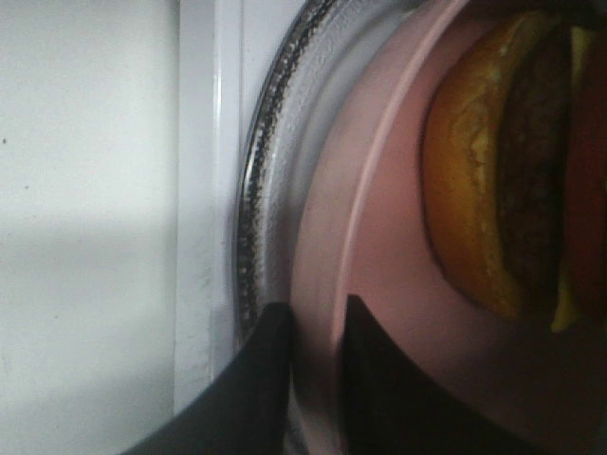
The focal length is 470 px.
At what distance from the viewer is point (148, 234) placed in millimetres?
170

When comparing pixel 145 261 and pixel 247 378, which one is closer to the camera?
pixel 247 378

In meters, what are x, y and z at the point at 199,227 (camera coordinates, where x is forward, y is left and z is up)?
(0.142, 0.031, -0.005)

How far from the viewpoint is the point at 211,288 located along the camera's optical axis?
0.137 m

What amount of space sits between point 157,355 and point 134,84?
98 mm

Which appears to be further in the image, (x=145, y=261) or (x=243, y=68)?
(x=145, y=261)

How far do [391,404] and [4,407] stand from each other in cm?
13.4

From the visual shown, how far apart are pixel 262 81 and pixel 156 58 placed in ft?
0.168

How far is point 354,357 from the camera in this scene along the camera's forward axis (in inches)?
3.54

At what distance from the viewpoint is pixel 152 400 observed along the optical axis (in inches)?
6.98

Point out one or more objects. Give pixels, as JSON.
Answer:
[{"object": "pink plate", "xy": [379, 218]}, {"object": "burger", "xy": [493, 161]}, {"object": "glass turntable", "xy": [261, 190]}]

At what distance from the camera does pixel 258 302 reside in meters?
0.141

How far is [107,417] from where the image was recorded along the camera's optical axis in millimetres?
168

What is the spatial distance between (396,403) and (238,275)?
74mm

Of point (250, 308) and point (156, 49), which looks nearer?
point (250, 308)

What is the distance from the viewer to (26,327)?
0.151m

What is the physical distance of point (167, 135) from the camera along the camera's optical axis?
171 mm

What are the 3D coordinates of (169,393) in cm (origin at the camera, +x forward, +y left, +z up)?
(18.1, 5.1, -7.0)
